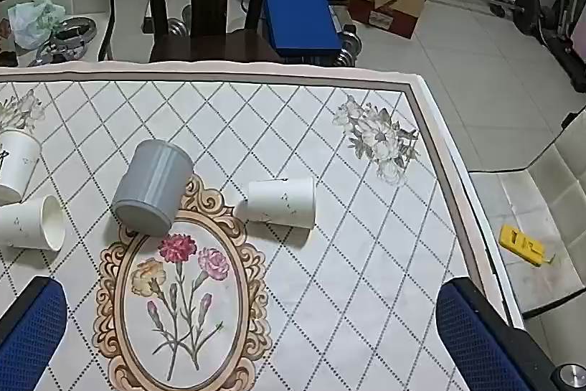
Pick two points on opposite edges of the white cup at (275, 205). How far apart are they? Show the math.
True size ≈ 6.1 cm
Endpoints: (275, 179), (275, 224)
Size in pixels = 224 − 179 = 45 px
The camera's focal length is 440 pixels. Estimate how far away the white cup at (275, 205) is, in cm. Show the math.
Depth = focal length × true size / size in pixels = 440 × 6.1 / 45 = 59.6 cm
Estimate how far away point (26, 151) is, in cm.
59.4
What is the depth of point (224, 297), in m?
0.543
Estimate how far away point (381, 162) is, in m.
0.714
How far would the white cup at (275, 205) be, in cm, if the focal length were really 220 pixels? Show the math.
Depth = focal length × true size / size in pixels = 220 × 6.1 / 45 = 29.8 cm
